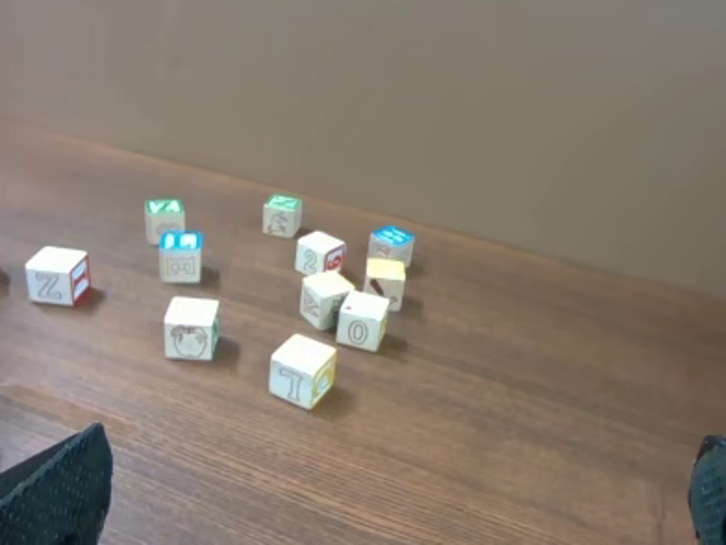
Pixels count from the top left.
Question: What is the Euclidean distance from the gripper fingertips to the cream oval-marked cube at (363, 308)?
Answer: 32.9cm.

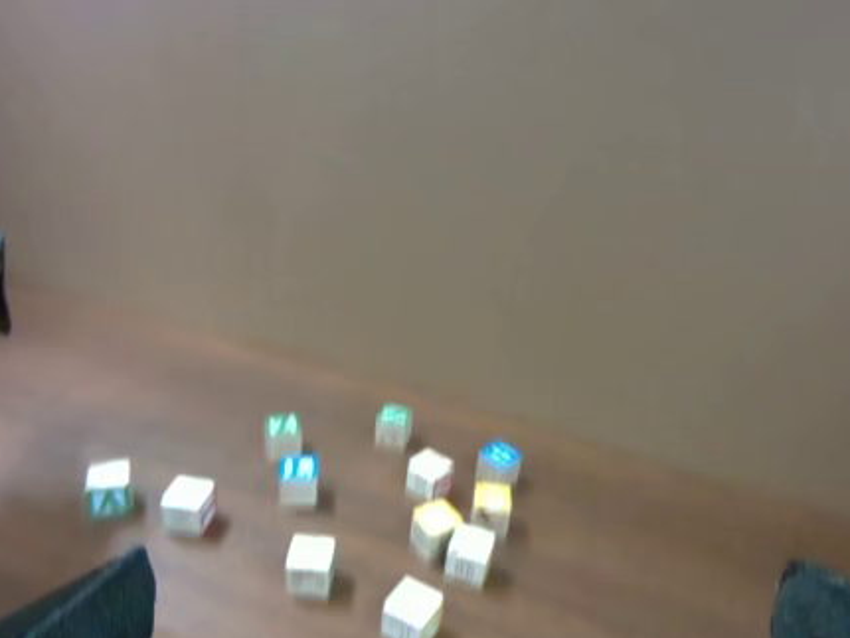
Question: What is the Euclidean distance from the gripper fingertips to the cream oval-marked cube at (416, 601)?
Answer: 35.1cm.

